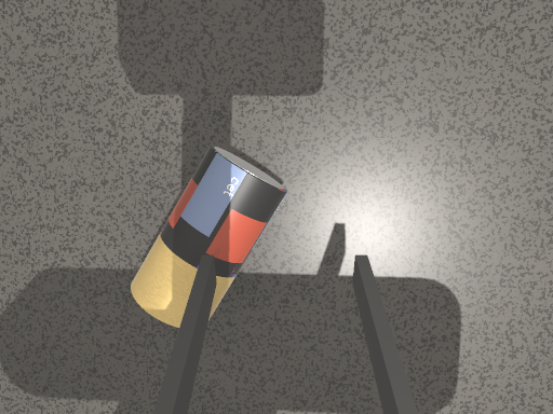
Q1. Give me the range from the camera to the battery at column 206, row 228. Tell me briefly.
A1. Close to 5.3 inches.

Q2. Give me the range from the camera to pixel column 76, row 81. Tell me briefly.
A2. Close to 6.5 inches.

Q3. Give me the range from the camera to pixel column 115, row 340. Tell me briefly.
A3. Close to 7.0 inches.

Q4. Give me the range from the camera to pixel column 37, row 325. Tell me briefly.
A4. Close to 7.1 inches.

